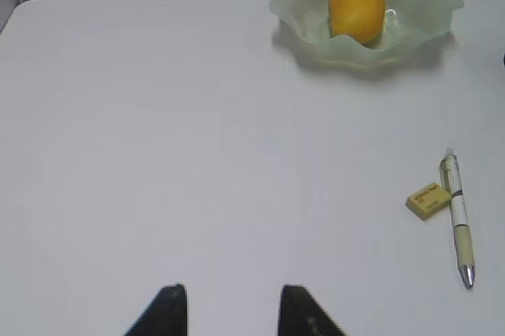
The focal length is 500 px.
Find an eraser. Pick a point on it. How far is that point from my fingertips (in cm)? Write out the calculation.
Where the fingertips would meet: pixel (229, 320), depth ~ 12.0 cm
Eraser: pixel (427, 201), depth ~ 42.6 cm
Ahead = object depth - fingertip depth = 42.6 - 12.0 = 30.6 cm
Right of the fingertips ~ 17.3 cm
Down from the fingertips ~ -2.1 cm
Straight-line distance = sqrt(ahead**2 + right**2 + down**2) = sqrt(30.6**2 + 17.3**2 + (-2.1)**2) = 35.2 cm
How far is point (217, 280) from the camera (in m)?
0.394
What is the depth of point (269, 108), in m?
0.530
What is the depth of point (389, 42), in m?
0.597
